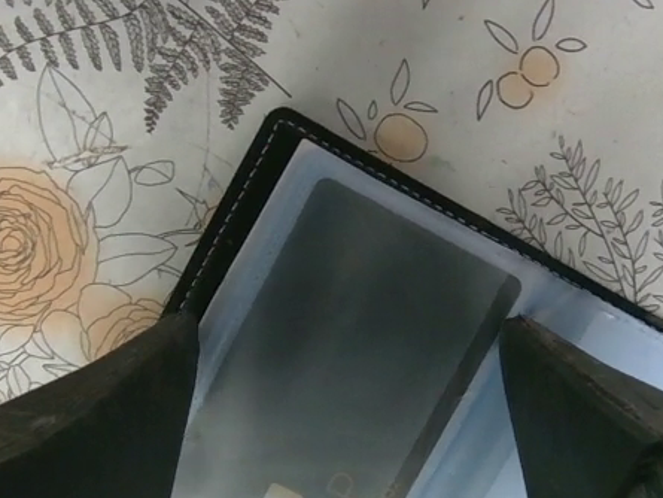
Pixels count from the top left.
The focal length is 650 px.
[INFO] fingertip advance needed to reach the card holder at pixel (352,288): 1.2 cm
